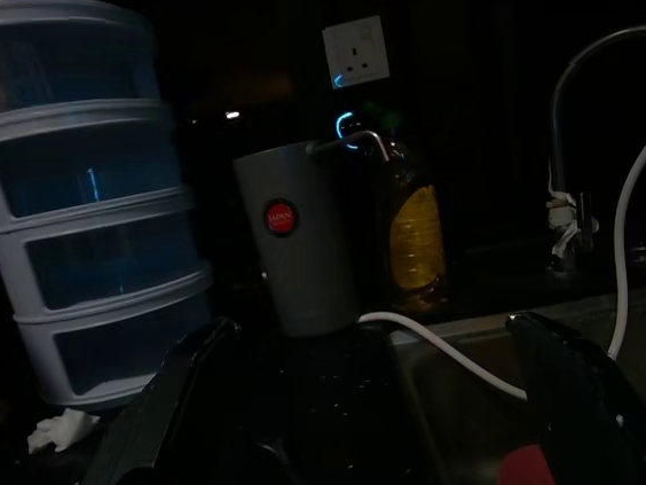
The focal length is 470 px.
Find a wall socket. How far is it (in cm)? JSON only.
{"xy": [357, 52], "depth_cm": 61.4}
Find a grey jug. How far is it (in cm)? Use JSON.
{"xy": [297, 236], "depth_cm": 55.2}
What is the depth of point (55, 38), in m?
0.479
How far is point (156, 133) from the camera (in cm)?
55.0
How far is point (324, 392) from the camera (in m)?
0.439
